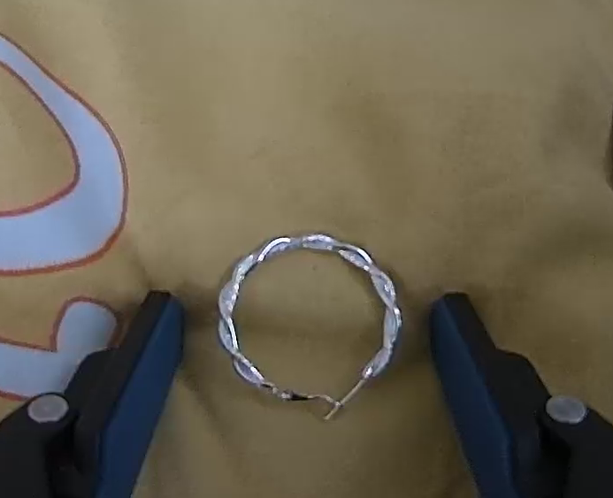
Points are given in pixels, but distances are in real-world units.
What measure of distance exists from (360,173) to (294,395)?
0.157ft

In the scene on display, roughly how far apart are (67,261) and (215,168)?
0.035 meters

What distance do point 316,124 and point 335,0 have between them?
4.3cm

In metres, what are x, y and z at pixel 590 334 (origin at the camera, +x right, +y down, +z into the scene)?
(0.059, 0.020, 0.102)

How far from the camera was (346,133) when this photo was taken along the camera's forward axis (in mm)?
117

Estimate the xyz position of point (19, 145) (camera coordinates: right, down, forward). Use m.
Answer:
(-0.062, -0.020, 0.104)

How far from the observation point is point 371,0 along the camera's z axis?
0.136 meters

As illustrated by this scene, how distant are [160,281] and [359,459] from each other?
0.157 feet

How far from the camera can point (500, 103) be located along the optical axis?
12.5cm

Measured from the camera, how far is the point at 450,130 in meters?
0.120

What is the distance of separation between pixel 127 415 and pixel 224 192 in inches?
1.93

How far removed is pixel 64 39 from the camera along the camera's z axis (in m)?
0.118

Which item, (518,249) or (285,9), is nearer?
(518,249)

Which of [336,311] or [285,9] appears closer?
[336,311]

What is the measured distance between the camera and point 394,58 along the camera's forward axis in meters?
0.128

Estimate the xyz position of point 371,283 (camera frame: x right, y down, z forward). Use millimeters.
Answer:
(12, 7, 103)

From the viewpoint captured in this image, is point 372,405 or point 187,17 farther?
point 187,17

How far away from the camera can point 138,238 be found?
3.96 inches

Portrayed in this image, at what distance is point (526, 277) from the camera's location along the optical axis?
106 mm

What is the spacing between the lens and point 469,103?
12.4 cm

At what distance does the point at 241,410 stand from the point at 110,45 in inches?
3.53
